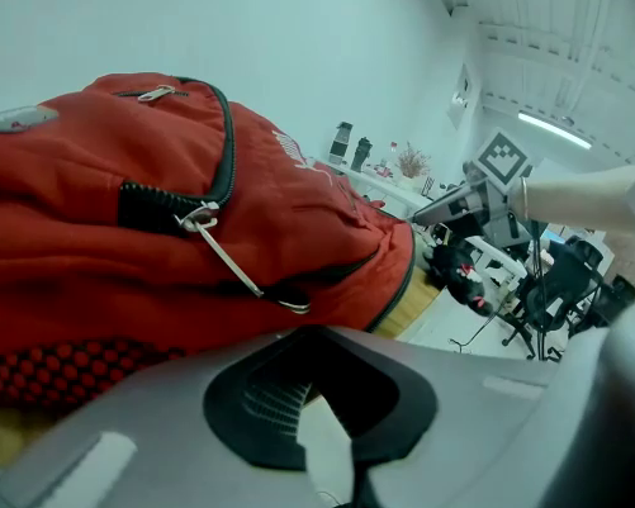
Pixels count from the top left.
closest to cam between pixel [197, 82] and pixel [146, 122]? pixel [146, 122]
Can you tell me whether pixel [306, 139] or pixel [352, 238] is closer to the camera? pixel [352, 238]
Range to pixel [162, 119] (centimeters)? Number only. 6.3
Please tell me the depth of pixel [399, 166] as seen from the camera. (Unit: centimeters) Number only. 106.1
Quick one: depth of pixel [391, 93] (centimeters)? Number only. 108.9
